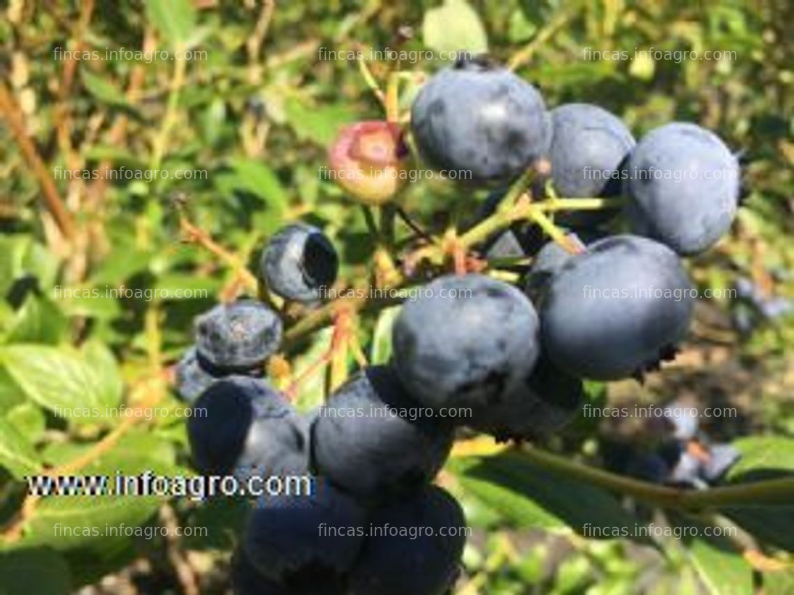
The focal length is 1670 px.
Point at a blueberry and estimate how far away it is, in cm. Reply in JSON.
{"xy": [617, 309], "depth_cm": 16.6}
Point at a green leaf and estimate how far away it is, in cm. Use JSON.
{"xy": [542, 497], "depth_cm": 21.2}
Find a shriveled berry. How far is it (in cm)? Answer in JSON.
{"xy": [237, 335], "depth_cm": 19.9}
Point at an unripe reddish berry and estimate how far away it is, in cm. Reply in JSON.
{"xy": [370, 160], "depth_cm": 18.2}
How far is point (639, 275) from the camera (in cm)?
16.7
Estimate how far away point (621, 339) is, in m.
0.167
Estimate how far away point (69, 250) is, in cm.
31.3
